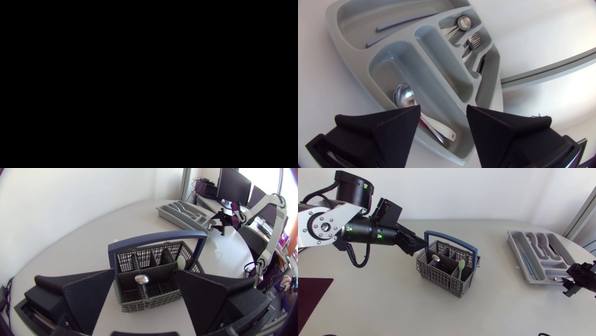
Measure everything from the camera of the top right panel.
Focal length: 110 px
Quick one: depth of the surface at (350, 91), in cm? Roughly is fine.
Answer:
9 cm
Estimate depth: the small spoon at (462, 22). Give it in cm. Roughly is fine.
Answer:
28 cm
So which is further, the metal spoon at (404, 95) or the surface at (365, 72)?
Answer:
the metal spoon at (404, 95)
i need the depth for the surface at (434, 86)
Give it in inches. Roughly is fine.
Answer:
6 in
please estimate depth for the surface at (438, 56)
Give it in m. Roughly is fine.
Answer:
0.17 m
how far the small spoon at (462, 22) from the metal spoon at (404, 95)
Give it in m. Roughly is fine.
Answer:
0.26 m
